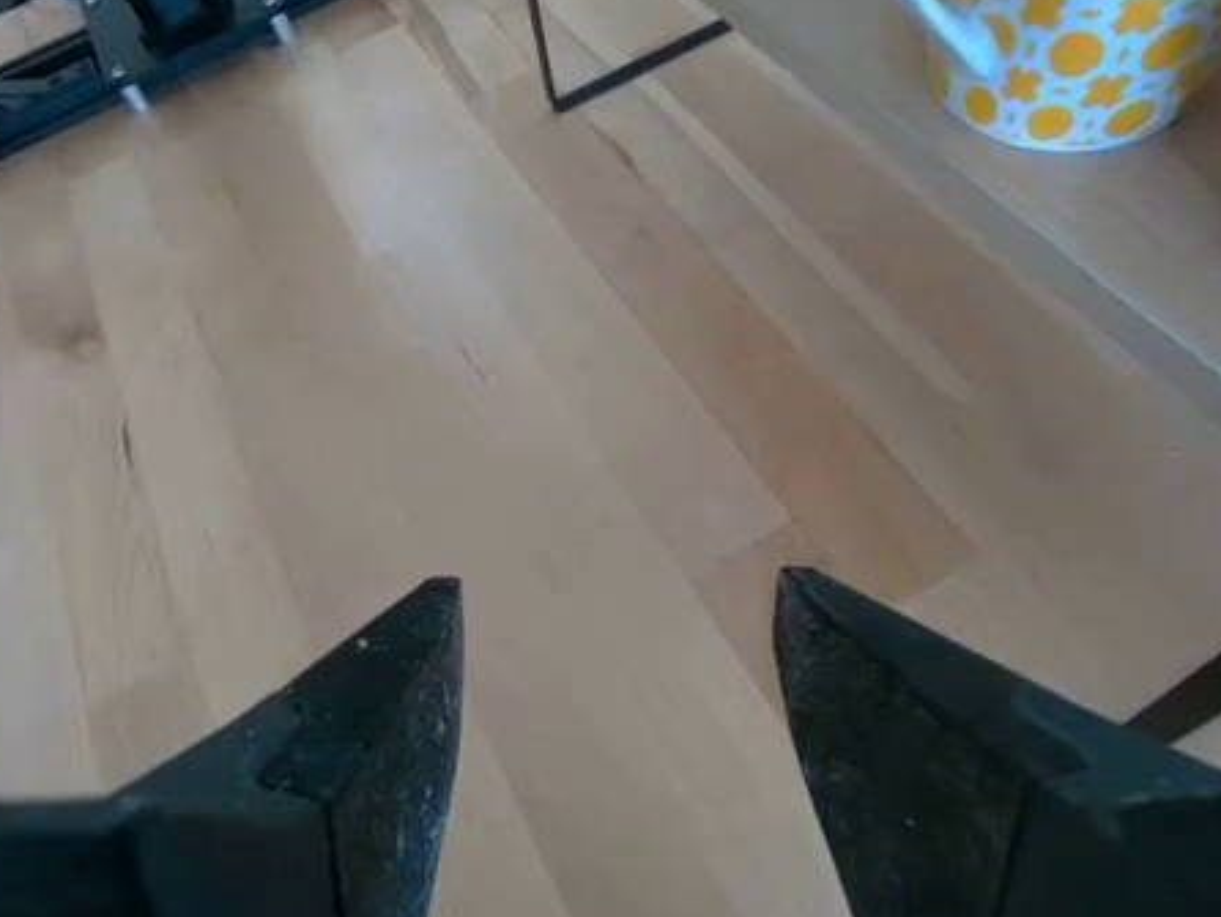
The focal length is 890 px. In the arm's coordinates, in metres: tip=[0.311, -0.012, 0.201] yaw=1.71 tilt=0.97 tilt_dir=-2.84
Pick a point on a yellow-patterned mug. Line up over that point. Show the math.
Yellow-patterned mug: at (1077, 50)
Going straight down, the gripper lands at: (716, 898)
Error right in the picture ~ 0.104 m
Error up in the picture ~ 0.138 m
Picture right, in the arm's axes = (cos(yaw), sin(yaw)) = (cos(1.71), sin(1.71)) = (-0.139, 0.990)
Picture up, in the arm's axes = (-sin(yaw), cos(yaw)) = (-0.990, -0.139)
Move = error right * picture right + error up * picture up = 0.104 * (-0.139, 0.990) + 0.138 * (-0.990, -0.139) = (-0.151, 0.084) m
Goal = tip + move = (0.311, -0.012) + (-0.151, 0.084) = (0.160, 0.072) m
Distance to move = sqrt((-0.151)**2 + 0.084**2) = 0.173 m
Lined up before moving (within 0.02 m)? 0.173 >= 0.02, so no
